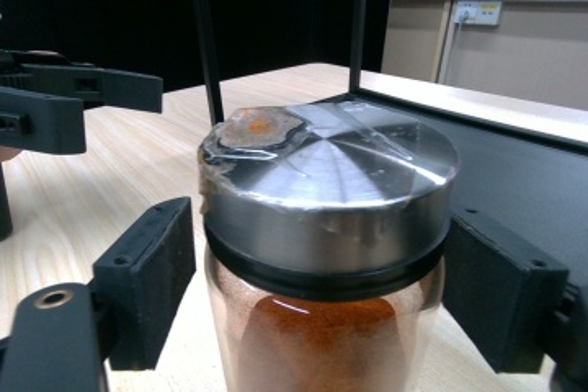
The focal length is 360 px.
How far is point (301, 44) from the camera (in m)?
1.484
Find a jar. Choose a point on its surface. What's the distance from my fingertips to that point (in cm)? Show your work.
Where the fingertips would meet: at (303, 223), depth ≈ 11.2 cm
Jar: at (327, 175), depth ≈ 6.7 cm
Forward = object depth - fingertip depth = 6.7 - 11.2 = -4.5 cm
Right of the fingertips ≈ 0.1 cm
Down from the fingertips ≈ -1.2 cm
Total distance = √(forward² + right² + down²) = √((-4.5)² + 0.1² + (-1.2)²) = 4.7 cm
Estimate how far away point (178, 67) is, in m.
1.430
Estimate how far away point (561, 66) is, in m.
1.308
